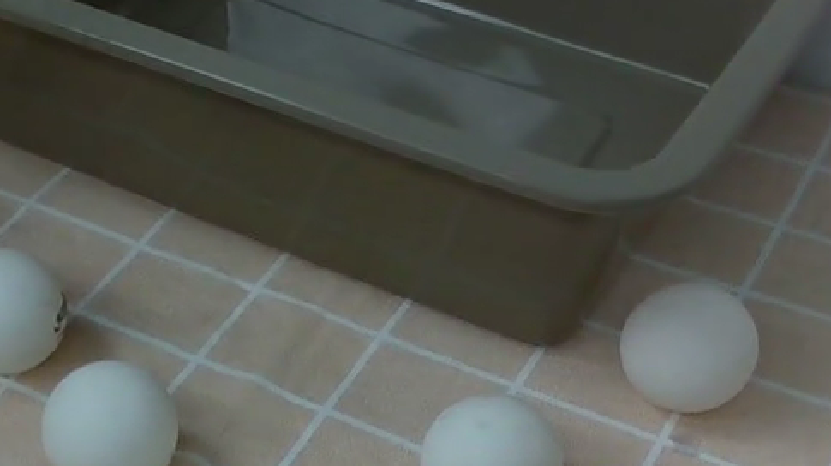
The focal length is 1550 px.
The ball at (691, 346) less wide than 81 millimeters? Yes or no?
yes
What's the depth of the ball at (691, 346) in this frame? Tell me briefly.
From the viewpoint of this photo, the ball at (691, 346) is 462 millimeters away.
